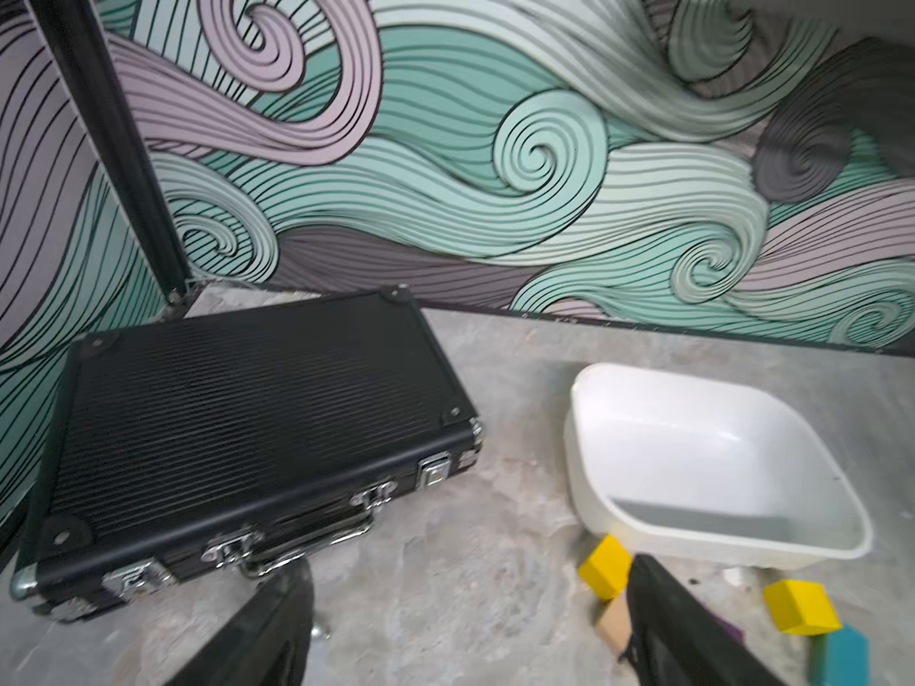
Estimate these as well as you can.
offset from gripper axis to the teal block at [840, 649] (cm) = right by 29, down by 24
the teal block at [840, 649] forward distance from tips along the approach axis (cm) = 10
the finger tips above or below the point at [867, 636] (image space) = above
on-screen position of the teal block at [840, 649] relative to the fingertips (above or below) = below
